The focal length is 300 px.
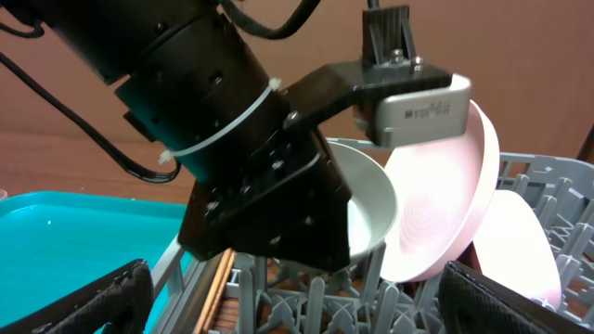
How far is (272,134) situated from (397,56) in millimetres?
67

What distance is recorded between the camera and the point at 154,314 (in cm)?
28.0

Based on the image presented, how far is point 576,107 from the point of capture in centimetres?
53.7

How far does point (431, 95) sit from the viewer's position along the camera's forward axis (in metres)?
0.123

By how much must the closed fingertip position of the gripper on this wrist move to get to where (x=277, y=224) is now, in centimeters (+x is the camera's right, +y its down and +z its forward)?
(-0.7, -0.9, 3.9)

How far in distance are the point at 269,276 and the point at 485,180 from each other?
0.222 meters

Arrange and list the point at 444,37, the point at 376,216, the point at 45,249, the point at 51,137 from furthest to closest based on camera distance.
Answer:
the point at 51,137 → the point at 444,37 → the point at 45,249 → the point at 376,216

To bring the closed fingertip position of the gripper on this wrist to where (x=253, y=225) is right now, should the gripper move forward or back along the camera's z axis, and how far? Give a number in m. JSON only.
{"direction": "forward", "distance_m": 0.038}

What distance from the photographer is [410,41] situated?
0.452 ft

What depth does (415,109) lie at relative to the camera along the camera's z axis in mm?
125

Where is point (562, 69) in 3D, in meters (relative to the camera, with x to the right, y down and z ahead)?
(0.462, -0.167, 0.513)

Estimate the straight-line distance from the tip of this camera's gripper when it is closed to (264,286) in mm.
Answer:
210

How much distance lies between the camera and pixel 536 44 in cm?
50.1

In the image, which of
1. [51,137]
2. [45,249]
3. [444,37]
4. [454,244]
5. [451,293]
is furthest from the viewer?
[51,137]

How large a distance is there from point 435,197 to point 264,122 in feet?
0.720

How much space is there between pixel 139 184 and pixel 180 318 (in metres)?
0.335

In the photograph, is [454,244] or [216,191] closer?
[216,191]

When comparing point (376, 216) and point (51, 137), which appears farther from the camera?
point (51, 137)

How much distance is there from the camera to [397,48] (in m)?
0.137

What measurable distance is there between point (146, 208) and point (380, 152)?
0.343 m

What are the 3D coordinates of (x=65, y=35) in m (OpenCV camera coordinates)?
(-0.078, -0.044, 0.101)

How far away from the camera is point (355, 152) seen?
27.2 centimetres

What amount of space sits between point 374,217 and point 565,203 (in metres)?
0.361

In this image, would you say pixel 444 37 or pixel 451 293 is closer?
pixel 451 293

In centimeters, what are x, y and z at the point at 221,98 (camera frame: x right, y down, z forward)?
(-2.7, -2.5, 11.3)

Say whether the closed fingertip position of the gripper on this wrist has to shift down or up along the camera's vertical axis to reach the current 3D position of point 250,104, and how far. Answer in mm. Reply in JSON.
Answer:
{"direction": "up", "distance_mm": 59}

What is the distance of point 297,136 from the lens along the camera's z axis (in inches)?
5.03
